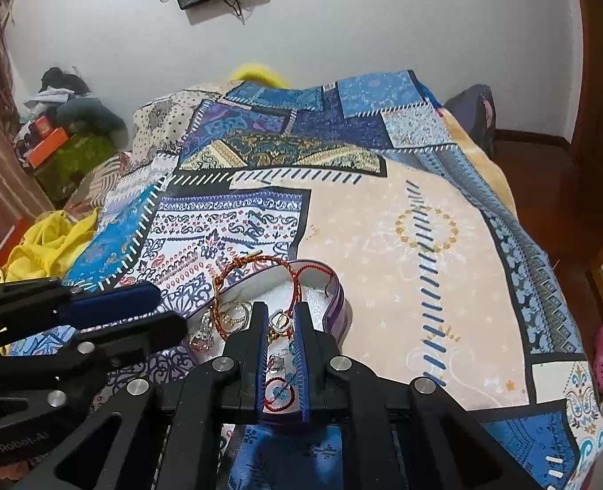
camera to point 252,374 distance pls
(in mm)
77
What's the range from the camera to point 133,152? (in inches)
21.9
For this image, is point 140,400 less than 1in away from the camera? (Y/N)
N
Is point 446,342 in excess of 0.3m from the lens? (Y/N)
N
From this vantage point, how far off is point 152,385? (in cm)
6.3
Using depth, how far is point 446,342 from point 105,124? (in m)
1.858
